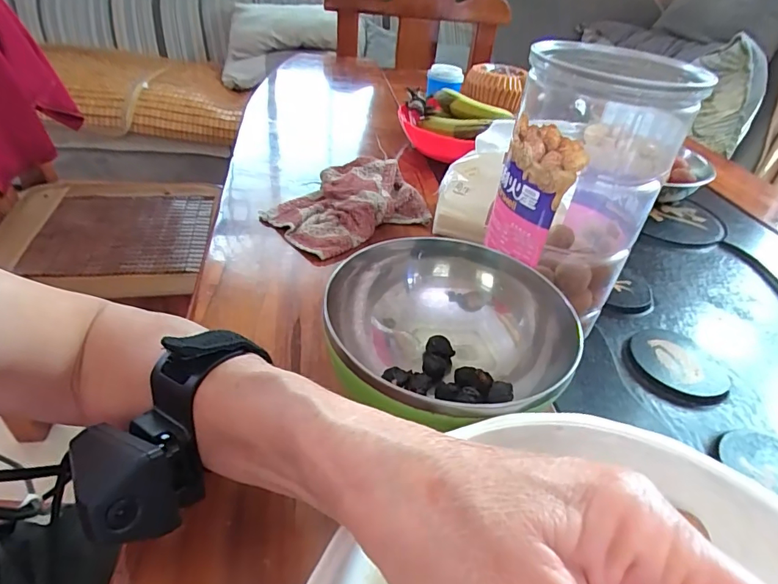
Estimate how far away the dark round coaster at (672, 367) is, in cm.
38.4
